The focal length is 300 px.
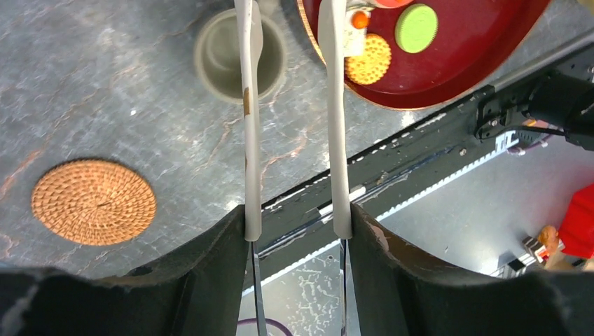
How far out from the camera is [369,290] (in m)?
0.095

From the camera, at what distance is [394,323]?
7.0 centimetres

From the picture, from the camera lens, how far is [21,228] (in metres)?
0.277

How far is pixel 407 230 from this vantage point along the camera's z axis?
49.3 centimetres

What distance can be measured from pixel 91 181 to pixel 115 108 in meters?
0.072

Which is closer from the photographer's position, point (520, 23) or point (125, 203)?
point (125, 203)

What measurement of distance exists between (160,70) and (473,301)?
0.270m

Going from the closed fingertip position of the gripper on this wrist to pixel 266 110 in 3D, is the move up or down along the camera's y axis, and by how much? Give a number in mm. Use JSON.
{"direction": "up", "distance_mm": 77}

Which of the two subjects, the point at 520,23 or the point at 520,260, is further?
the point at 520,260

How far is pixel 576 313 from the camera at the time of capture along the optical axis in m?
0.031

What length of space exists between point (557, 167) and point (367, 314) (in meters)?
0.653

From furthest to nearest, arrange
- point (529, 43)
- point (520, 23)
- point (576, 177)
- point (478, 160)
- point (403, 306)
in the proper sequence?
point (576, 177), point (478, 160), point (529, 43), point (520, 23), point (403, 306)

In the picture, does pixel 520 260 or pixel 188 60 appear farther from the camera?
pixel 520 260

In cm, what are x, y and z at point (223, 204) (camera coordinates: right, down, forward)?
(-8.8, 3.9, 34.3)

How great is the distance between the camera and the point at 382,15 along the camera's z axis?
0.940 ft

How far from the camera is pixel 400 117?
14.46 inches

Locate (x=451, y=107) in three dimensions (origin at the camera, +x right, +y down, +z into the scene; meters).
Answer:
(0.194, -0.080, 0.391)

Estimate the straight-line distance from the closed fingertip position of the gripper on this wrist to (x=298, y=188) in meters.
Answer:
0.222

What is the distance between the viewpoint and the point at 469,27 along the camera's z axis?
0.329m

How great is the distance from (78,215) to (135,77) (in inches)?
5.78

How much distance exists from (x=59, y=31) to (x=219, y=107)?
125 mm

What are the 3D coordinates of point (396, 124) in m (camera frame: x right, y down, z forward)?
(0.116, -0.055, 0.371)

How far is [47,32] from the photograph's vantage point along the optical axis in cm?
21.2

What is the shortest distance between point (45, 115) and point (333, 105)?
0.796 ft

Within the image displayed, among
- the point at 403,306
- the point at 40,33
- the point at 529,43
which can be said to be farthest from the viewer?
the point at 529,43

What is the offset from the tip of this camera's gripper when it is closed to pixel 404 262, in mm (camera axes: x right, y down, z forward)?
(27, 4, -75)

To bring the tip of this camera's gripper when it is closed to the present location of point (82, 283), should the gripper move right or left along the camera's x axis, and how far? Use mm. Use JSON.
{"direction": "left", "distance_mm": 26}
